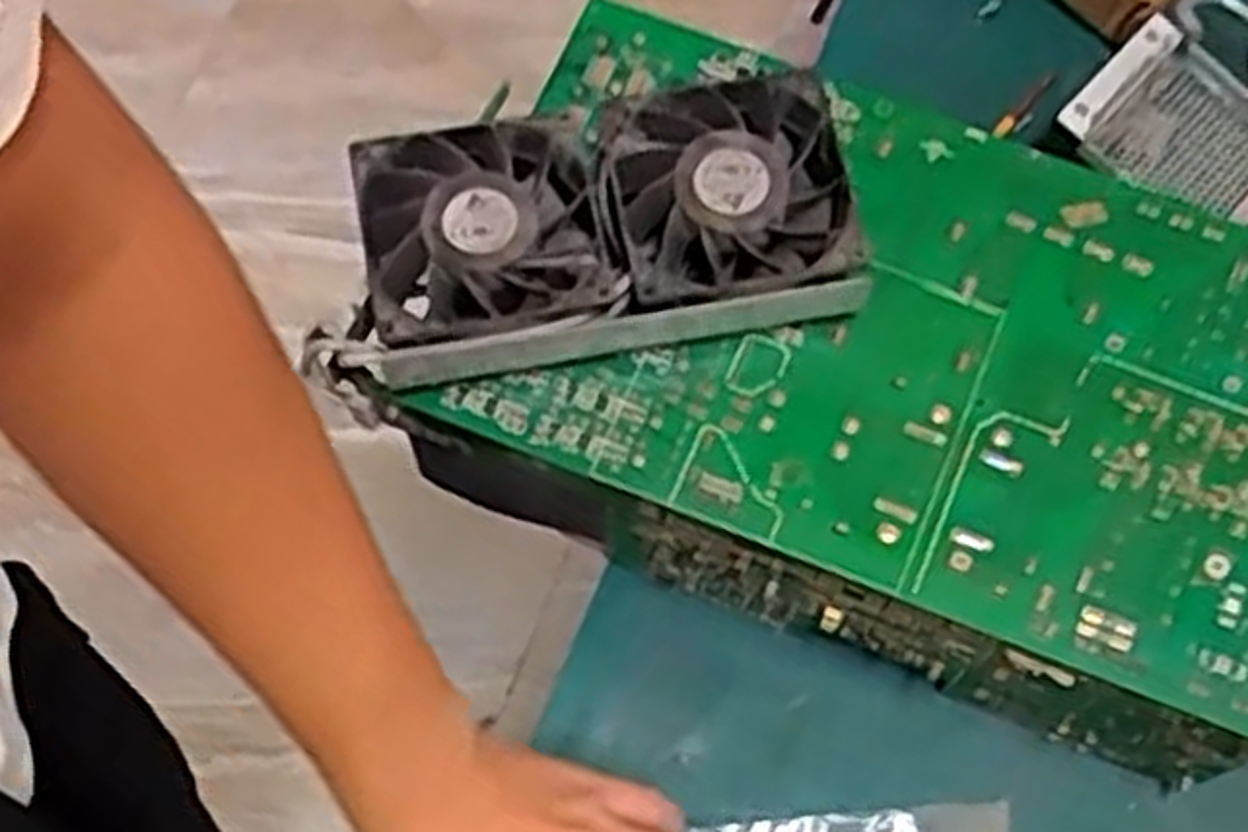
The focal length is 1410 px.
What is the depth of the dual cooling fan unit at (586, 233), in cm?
56.5
